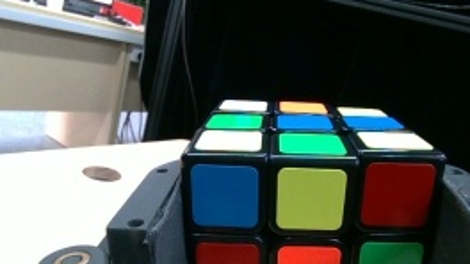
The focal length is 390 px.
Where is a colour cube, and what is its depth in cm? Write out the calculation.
Location: (310, 177)
Endpoints: (186, 226), (431, 232)
Apparent size = √((431 - 186)² + (232 - 226)²) = 245 px
Real size ≈ 6.0 cm
Depth = focal length · real size / apparent size = 390 · 6.0 / 245 = 9.6 cm
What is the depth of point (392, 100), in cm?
126.5
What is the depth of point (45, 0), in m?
1.641
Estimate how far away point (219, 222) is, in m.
0.094
